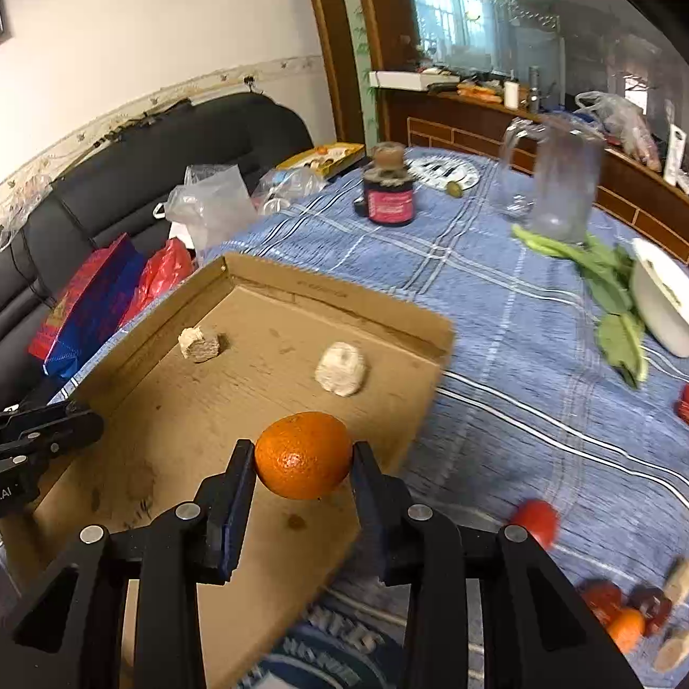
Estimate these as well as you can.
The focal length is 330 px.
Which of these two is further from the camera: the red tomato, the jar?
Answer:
The jar
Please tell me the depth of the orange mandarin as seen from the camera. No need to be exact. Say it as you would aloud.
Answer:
Four inches
